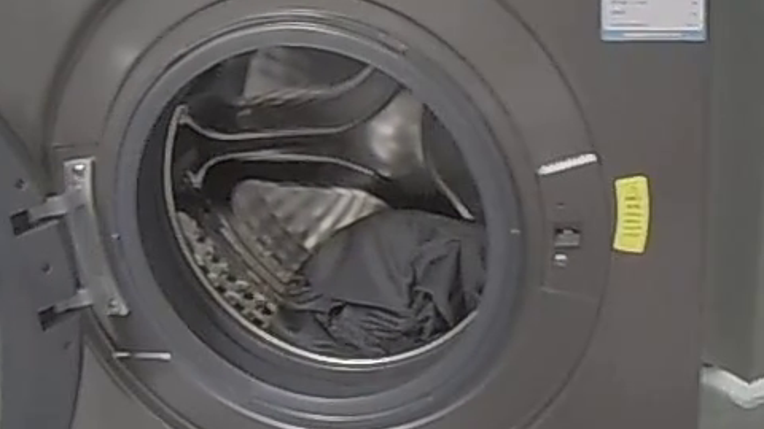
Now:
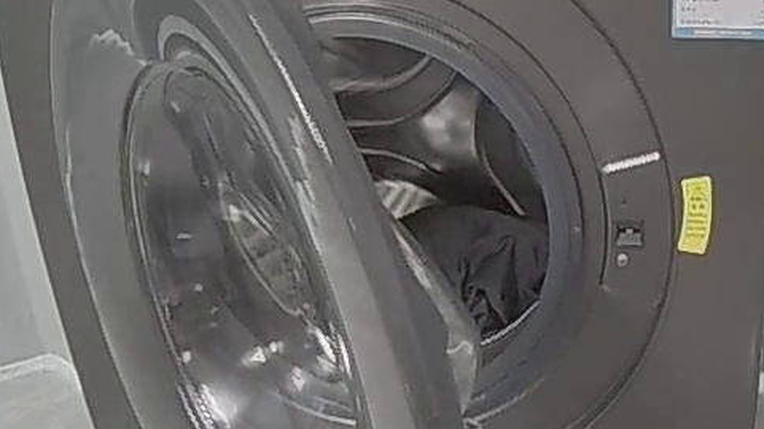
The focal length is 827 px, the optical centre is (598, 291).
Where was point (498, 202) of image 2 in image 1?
[445, 207]
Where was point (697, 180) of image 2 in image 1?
[633, 180]
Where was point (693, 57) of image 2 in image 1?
[623, 60]
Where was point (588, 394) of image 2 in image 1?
[532, 394]
